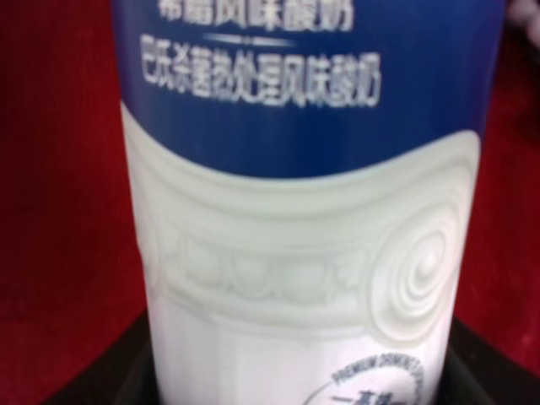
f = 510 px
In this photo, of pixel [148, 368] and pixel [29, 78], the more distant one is pixel [29, 78].
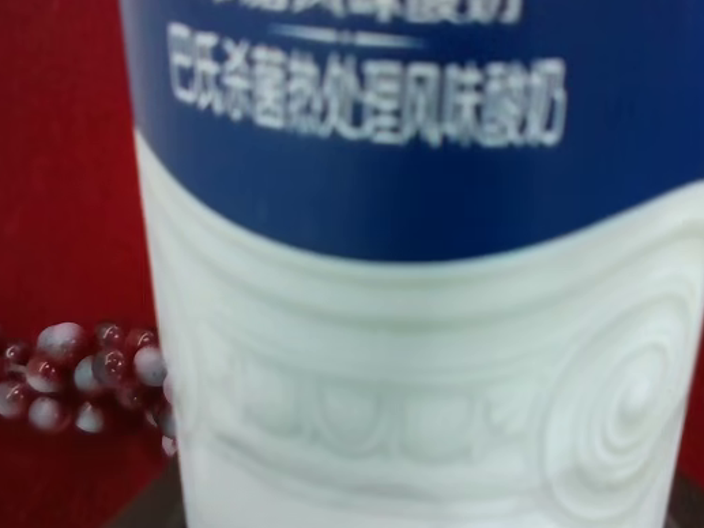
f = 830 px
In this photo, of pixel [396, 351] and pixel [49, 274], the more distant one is pixel [49, 274].
